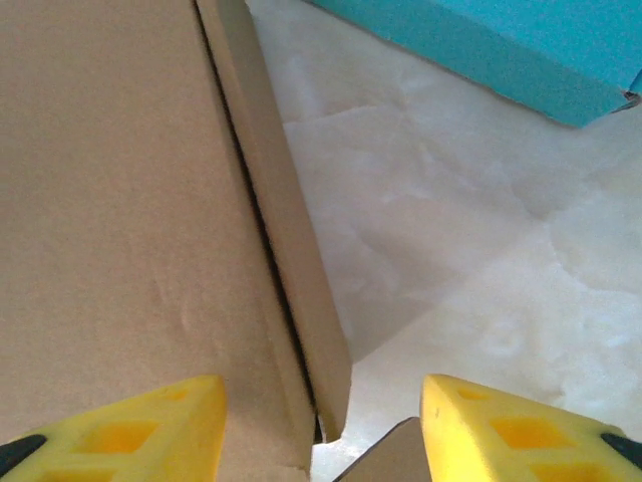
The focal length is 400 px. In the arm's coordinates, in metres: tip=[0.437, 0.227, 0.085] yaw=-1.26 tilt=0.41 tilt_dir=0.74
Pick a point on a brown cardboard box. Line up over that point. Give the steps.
Brown cardboard box: pixel (162, 261)
Going straight down, the gripper lands at: (352, 316)
Offset right in the picture ~ -0.044 m
Offset up in the picture ~ 0.030 m
Picture right, in the arm's axes = (cos(yaw), sin(yaw)) = (cos(-1.26), sin(-1.26)) = (0.306, -0.952)
Picture up, in the arm's axes = (-sin(yaw), cos(yaw)) = (0.952, 0.306)
Move = offset right * picture right + offset up * picture up = -0.044 * (0.306, -0.952) + 0.030 * (0.952, 0.306) = (0.015, 0.051) m
Target = tip + move = (0.437, 0.227) + (0.015, 0.051) = (0.452, 0.278) m
Length of the move = sqrt(0.015**2 + 0.051**2) = 0.053 m
Lined up to begin with (within 0.02 m)? 0.053 >= 0.02, so no
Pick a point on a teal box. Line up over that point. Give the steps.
Teal box: pixel (565, 57)
Going straight down, the gripper lands at: (352, 316)
Offset right in the picture ~ 0.064 m
Offset up in the picture ~ 0.087 m
Picture right, in the arm's axes = (cos(yaw), sin(yaw)) = (cos(-1.26), sin(-1.26)) = (0.306, -0.952)
Picture up, in the arm's axes = (-sin(yaw), cos(yaw)) = (0.952, 0.306)
Move = offset right * picture right + offset up * picture up = 0.064 * (0.306, -0.952) + 0.087 * (0.952, 0.306) = (0.102, -0.034) m
Target = tip + move = (0.437, 0.227) + (0.102, -0.034) = (0.539, 0.193) m
Length of the move = sqrt(0.102**2 + (-0.034)**2) = 0.108 m
Lined up to begin with (within 0.02 m)? 0.108 >= 0.02, so no
